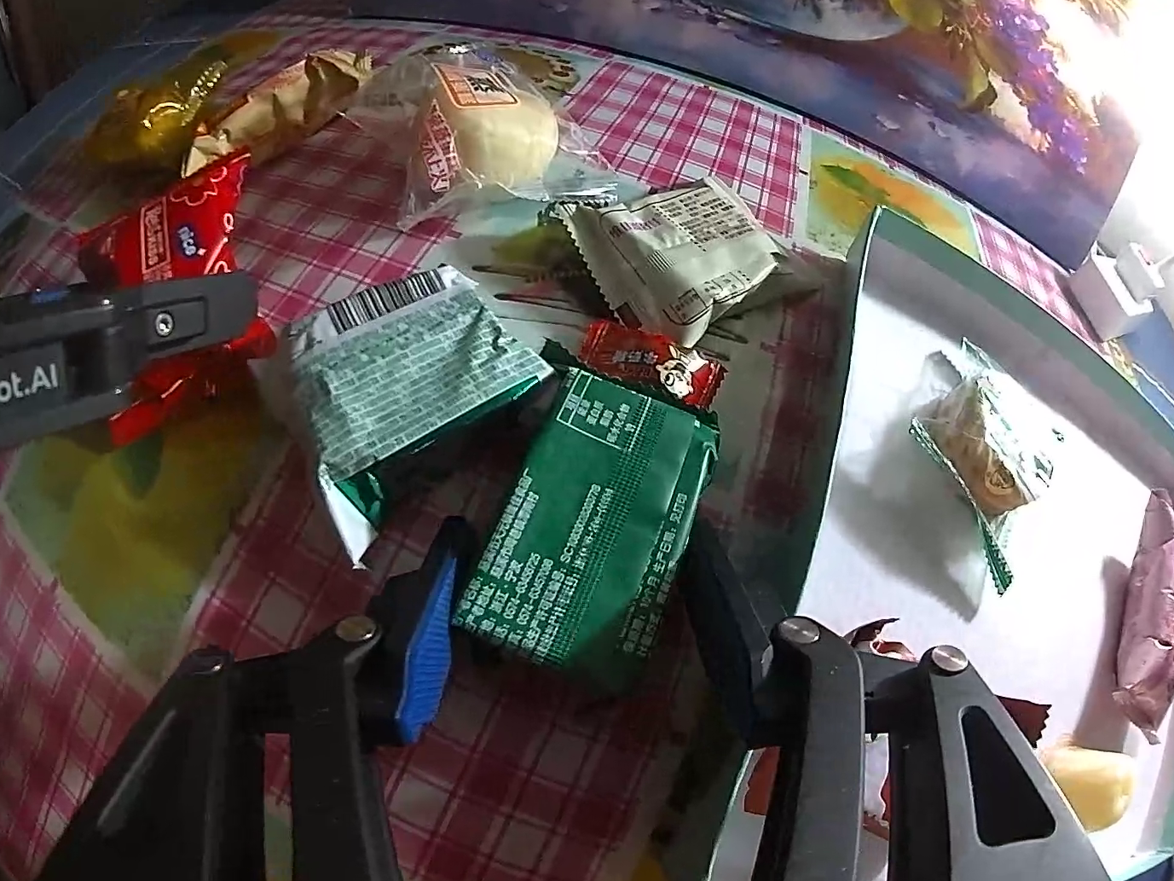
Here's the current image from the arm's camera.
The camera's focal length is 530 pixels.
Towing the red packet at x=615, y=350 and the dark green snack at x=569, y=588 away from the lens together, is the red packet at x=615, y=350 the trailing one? no
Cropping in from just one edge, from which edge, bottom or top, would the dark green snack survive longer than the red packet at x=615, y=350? top
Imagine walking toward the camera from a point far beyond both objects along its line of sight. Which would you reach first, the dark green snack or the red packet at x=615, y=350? the red packet
